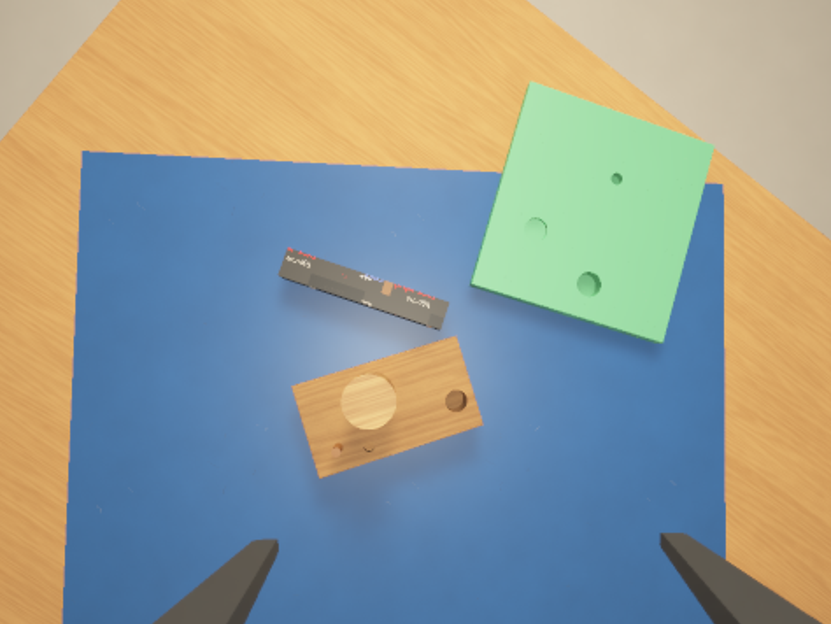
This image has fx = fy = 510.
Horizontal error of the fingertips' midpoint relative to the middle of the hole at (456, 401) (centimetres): 2.9
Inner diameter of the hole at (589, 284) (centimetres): 1.8
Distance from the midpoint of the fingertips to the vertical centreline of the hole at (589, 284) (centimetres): 15.6
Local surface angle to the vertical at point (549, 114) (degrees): 90
